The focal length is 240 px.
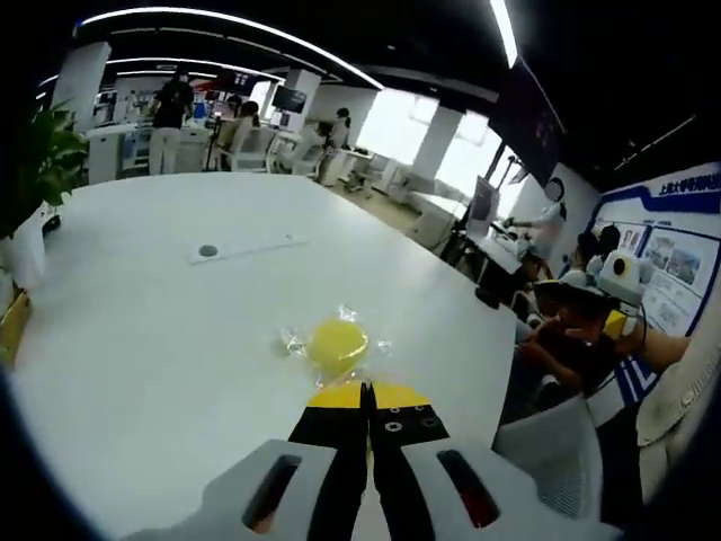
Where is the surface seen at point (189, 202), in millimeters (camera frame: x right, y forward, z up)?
(-498, 524, 193)

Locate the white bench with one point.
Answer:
[148,338]

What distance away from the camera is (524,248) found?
2.044 metres

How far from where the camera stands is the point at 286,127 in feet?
10.263

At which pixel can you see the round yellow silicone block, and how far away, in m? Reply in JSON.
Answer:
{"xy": [336, 340], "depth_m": 0.306}

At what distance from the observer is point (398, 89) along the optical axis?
4.491 m

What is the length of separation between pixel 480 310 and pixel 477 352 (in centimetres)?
20.4

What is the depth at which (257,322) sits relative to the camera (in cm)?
32.2

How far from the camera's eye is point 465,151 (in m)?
4.198

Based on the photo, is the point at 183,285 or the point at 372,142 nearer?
the point at 183,285

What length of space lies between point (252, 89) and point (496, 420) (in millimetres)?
3784

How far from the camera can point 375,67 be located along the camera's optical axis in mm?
3576

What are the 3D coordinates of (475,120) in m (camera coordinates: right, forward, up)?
(2.321, 3.879, 3.147)

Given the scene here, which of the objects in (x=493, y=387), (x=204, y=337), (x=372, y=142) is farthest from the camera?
(x=372, y=142)

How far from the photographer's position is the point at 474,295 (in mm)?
699

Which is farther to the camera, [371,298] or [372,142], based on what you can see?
[372,142]

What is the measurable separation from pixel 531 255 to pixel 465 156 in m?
3.163

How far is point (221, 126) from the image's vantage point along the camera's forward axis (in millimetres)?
2185

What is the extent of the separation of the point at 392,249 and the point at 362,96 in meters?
6.109
